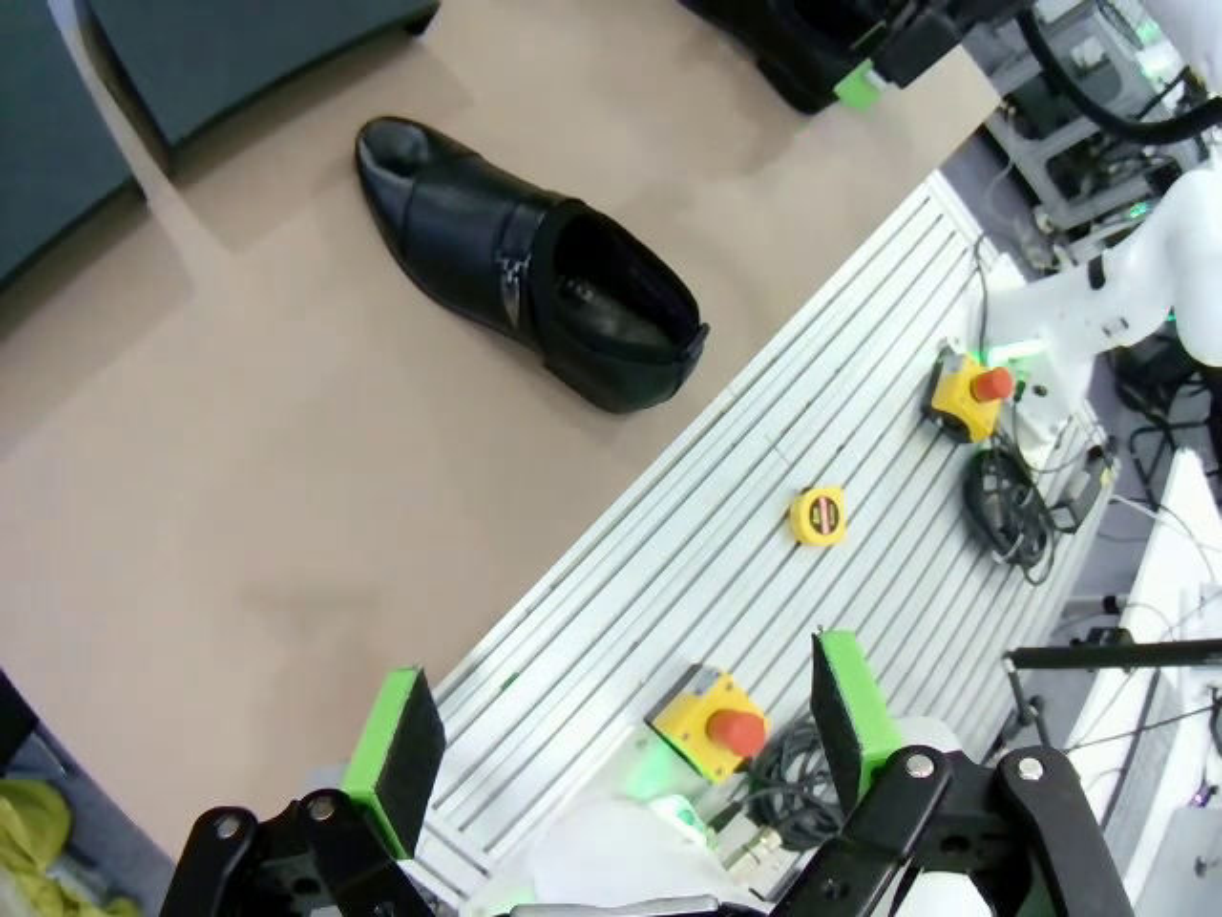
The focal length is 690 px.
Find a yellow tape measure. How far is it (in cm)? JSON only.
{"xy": [820, 516], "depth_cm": 67.0}
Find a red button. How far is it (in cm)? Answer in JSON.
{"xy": [713, 723], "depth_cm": 54.5}
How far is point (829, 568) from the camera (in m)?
0.695
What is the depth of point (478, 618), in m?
0.422
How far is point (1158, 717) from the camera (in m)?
0.754
